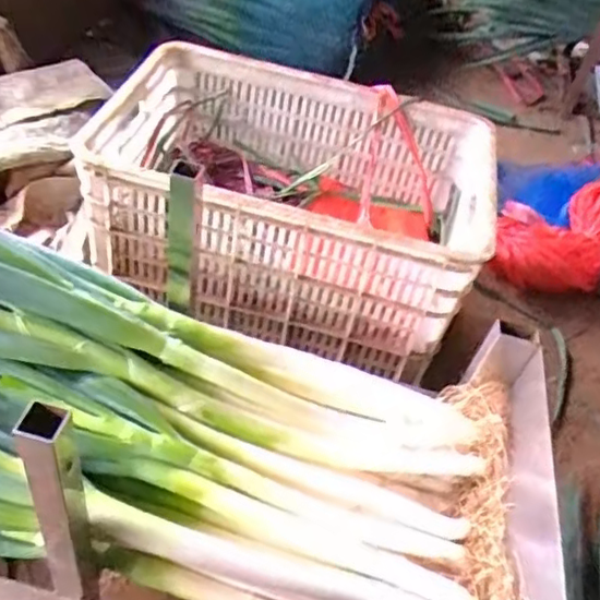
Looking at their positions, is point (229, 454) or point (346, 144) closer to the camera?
point (229, 454)

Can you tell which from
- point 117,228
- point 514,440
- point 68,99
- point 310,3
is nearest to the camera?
point 514,440

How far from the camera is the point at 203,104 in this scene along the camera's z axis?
1.02 metres

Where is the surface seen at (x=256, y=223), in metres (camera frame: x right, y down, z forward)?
(-0.051, -0.091, 0.798)

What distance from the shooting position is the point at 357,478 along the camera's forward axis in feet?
2.08

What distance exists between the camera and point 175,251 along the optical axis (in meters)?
0.68

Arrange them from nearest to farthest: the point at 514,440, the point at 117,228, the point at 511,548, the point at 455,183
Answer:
the point at 511,548 → the point at 514,440 → the point at 117,228 → the point at 455,183

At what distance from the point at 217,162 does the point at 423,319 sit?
0.43m

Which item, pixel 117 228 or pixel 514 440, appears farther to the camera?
pixel 117 228

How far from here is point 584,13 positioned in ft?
5.47

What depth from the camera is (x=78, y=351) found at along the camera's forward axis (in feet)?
1.94

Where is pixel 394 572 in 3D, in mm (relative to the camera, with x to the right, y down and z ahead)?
(80, 230, 573)

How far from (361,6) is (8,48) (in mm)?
658

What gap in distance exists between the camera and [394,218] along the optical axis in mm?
1065

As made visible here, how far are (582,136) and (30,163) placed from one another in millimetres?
1184

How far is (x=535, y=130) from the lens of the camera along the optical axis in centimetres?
157.4

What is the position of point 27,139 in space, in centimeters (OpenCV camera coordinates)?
(-43.4, -25.7, 106.8)

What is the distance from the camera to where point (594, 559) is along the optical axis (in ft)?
2.71

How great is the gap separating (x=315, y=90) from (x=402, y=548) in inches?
26.24

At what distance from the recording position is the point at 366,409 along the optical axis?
68.1 centimetres

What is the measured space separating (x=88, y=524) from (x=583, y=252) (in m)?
0.98

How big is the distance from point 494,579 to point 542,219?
0.84 metres

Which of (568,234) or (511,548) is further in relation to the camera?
(568,234)
